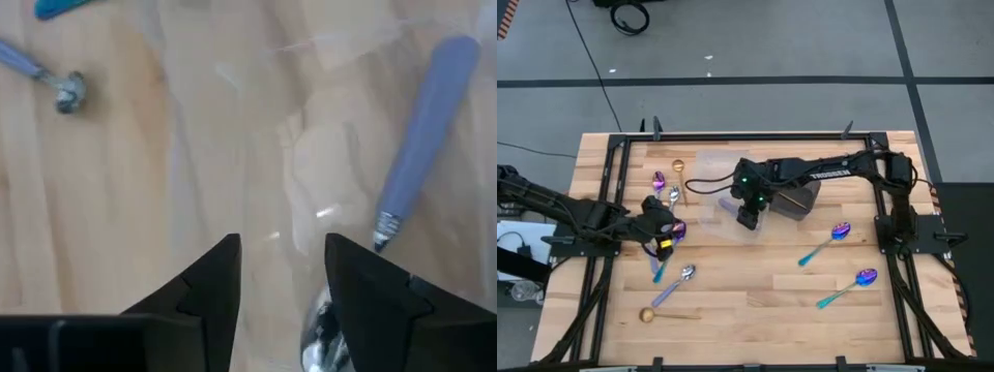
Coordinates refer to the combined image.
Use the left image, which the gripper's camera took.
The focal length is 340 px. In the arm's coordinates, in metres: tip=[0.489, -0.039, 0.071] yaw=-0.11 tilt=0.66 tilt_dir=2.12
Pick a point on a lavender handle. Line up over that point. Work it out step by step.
Lavender handle: pixel (423, 146)
Where the gripper would land: (336, 242)
Gap right in the picture ≈ 0.043 m
Gap up in the picture ≈ 0.042 m
Picture right, in the arm's axes = (cos(yaw), sin(yaw)) = (cos(-0.11), sin(-0.11)) = (0.994, -0.110)
Picture up, in the arm's axes = (-sin(yaw), cos(yaw)) = (0.110, 0.994)
Move = gap right × picture right + gap up × picture up = 0.043 × (0.994, -0.110) + 0.042 × (0.110, 0.994) = (0.047, 0.037) m
New position = tip + move = (0.489, -0.039) + (0.047, 0.037) = (0.536, -0.002) m
Length of the move = √(0.047² + 0.037²) = 0.060 m
Lined up already (within 0.02 m)? 0.060 ≥ 0.02, so no
